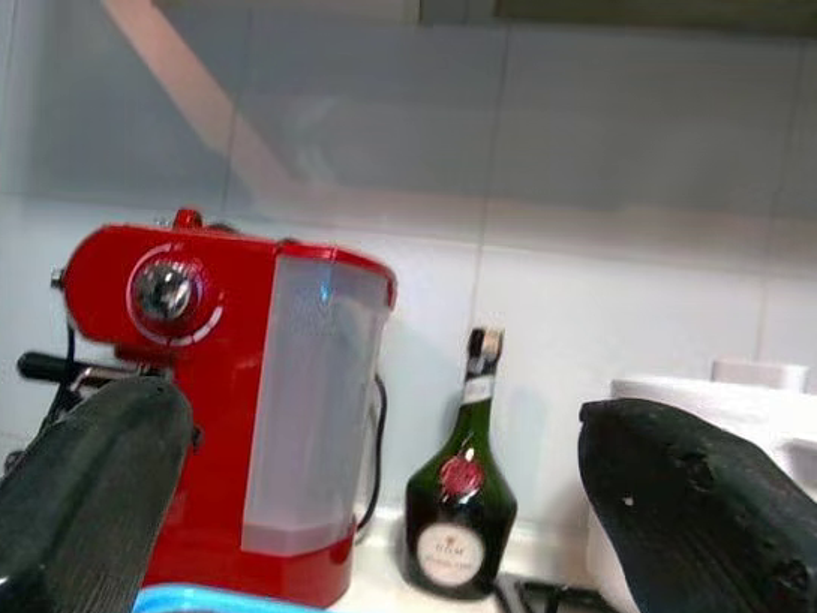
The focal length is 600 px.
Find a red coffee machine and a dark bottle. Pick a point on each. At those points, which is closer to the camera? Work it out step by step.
Red coffee machine: at (266, 328), depth ≈ 43.9 cm
Dark bottle: at (462, 505), depth ≈ 51.5 cm
Depths: 43.9 < 51.5
Closer to the camera: red coffee machine
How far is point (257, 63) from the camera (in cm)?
64.8
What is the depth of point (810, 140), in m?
0.589
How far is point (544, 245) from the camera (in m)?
0.610
